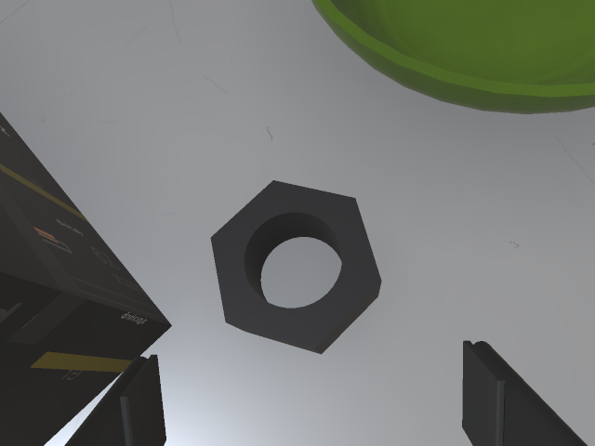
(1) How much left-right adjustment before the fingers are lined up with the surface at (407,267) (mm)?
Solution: 28 mm right
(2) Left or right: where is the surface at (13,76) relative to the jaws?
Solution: left
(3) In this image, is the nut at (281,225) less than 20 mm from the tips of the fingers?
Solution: no
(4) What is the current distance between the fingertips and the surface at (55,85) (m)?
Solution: 0.146 m
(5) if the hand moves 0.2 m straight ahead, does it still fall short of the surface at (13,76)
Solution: no
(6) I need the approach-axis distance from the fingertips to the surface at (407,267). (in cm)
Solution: 3.4 cm
